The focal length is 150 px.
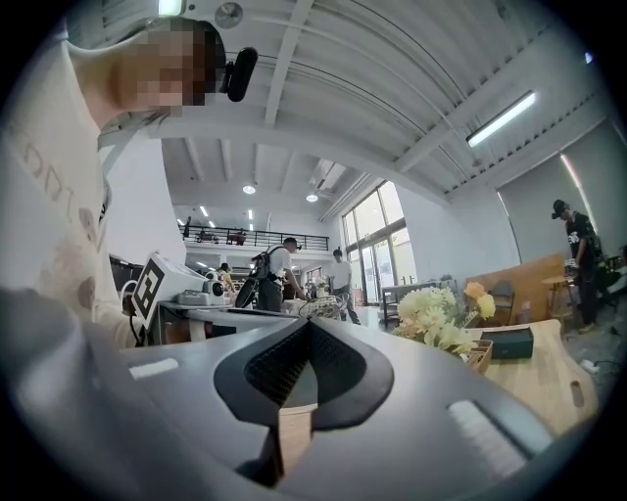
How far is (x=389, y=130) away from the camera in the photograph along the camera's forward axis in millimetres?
1481

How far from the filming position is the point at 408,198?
12.235ft

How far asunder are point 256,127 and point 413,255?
14.009 feet

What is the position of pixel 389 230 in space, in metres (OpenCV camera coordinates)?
(2.639, -0.549, 4.704)

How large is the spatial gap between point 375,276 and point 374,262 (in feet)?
1.661

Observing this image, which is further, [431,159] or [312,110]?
[431,159]

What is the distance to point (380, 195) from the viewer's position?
518.1 centimetres

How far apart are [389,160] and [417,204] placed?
89.47 inches

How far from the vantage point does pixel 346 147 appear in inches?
63.56

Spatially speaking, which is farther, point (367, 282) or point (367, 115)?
point (367, 282)

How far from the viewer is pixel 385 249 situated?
192.01 inches

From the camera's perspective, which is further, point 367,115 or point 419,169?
point 419,169

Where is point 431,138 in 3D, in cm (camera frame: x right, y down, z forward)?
(154.9, -140.4, 134.6)

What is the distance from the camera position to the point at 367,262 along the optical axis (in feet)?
18.368

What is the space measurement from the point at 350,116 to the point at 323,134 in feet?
1.232

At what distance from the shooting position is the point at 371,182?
5.165 m

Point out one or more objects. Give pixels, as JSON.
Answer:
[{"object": "bouquet", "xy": [442, 316]}]

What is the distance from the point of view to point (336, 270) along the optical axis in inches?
126.78
